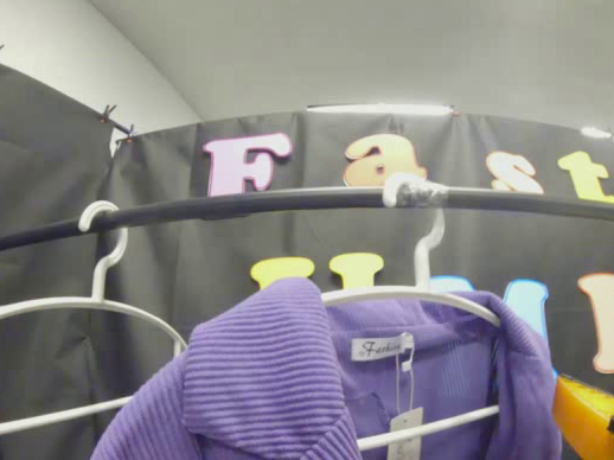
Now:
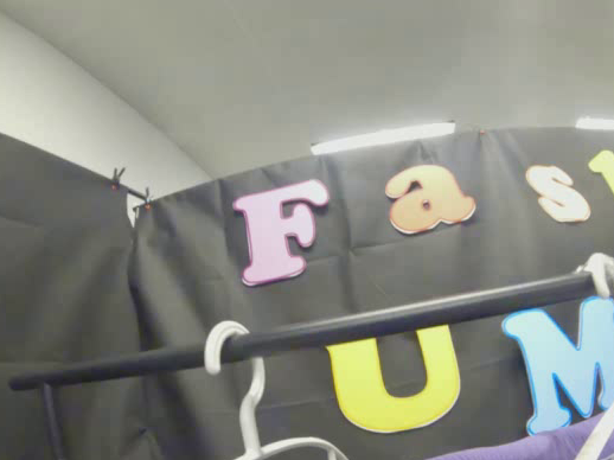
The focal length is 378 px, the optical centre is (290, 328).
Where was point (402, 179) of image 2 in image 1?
[364, 144]
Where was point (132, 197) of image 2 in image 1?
[117, 131]
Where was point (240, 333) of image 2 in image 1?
[112, 210]
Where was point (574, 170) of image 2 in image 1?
[540, 163]
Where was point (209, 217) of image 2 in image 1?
[180, 155]
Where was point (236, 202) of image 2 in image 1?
[207, 144]
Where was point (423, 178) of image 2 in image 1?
[384, 145]
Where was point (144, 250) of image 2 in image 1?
[116, 177]
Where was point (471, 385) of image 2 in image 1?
hidden
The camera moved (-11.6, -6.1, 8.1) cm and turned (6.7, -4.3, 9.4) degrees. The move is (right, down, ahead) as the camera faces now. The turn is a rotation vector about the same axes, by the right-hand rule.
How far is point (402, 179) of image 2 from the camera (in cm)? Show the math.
In image 1: (364, 144)
Lens distortion: too large to triangulate
Depth: about 97.4 cm
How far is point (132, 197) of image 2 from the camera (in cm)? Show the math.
In image 1: (117, 131)
Lens distortion: too large to triangulate
Depth: about 131.3 cm
